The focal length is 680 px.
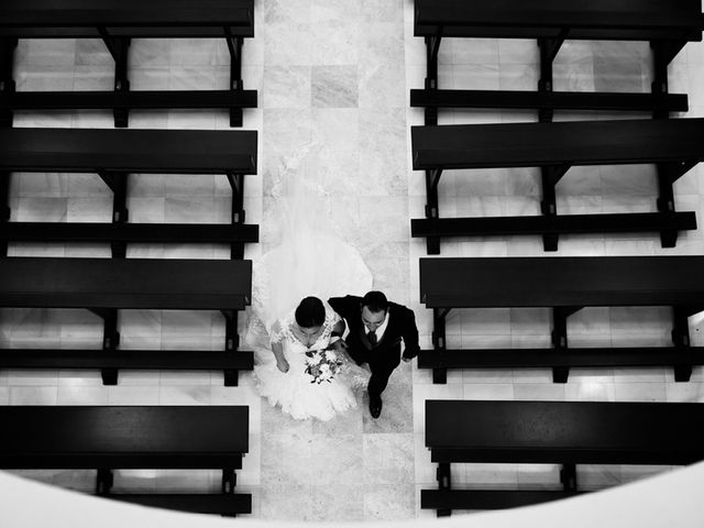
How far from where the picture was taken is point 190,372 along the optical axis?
4.43 m

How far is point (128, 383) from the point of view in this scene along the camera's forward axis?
4398mm

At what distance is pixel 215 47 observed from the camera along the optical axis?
482cm

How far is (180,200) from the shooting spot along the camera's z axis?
4.61 m

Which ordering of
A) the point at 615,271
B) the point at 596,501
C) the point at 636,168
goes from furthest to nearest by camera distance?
the point at 636,168 > the point at 615,271 > the point at 596,501

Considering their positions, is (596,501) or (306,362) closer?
(596,501)

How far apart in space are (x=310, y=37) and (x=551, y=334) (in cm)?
266

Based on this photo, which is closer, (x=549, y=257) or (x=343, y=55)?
(x=549, y=257)

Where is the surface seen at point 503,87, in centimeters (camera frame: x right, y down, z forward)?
(107, -125, 480)

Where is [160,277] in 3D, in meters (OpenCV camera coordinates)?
(-1.10, 0.08, 3.89)

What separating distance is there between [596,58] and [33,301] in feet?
13.3

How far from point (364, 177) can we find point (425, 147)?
0.69 metres

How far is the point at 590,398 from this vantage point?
14.6ft

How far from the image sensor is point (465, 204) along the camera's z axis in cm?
464

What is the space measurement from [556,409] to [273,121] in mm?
2641

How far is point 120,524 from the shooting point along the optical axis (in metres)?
2.07

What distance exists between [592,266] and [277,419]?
216 cm

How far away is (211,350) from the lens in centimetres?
442

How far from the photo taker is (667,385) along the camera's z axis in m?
4.44

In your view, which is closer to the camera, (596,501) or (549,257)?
(596,501)

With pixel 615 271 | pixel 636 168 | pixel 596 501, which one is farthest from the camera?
pixel 636 168

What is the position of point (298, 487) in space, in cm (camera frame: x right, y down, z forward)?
(-34, 142, 429)

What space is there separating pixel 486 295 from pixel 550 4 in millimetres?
1883
